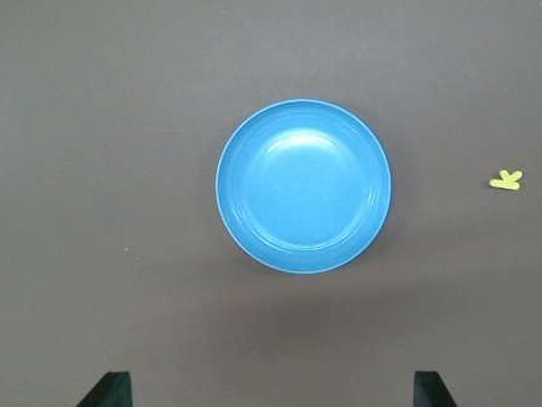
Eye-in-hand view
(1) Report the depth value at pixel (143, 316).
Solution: about 60.2 cm
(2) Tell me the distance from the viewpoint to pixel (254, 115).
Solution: about 52.9 cm
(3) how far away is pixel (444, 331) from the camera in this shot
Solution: about 56.5 cm
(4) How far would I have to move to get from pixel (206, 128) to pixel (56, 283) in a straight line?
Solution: about 26.9 cm
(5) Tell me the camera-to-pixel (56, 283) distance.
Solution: about 60.8 cm
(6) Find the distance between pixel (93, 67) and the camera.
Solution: about 56.9 cm
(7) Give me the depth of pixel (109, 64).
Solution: about 56.7 cm
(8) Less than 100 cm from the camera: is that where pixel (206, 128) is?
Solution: yes
